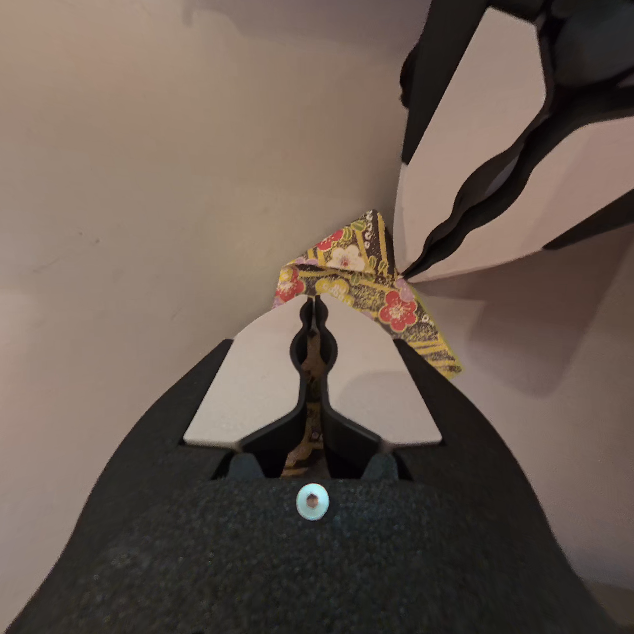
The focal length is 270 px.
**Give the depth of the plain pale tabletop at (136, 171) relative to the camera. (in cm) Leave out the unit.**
15.4

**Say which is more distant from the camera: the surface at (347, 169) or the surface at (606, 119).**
surface at (347, 169)

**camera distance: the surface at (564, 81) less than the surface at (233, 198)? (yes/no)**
yes

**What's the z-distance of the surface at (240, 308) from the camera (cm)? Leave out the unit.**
15.0

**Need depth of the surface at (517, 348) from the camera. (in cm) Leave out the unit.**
14.3

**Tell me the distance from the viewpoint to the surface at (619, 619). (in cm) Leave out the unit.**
13.6

